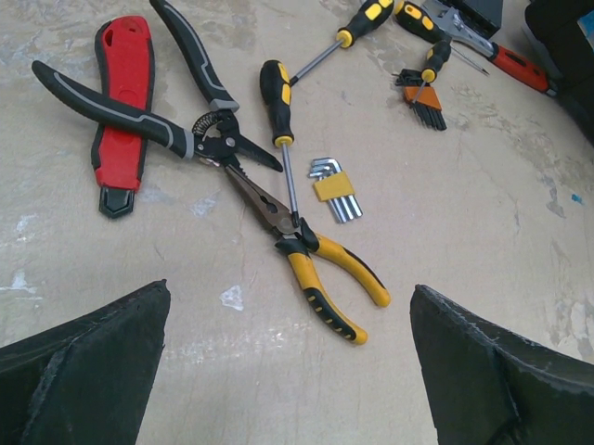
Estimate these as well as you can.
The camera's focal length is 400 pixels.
* **yellow-handled pliers pixel:** (305, 275)
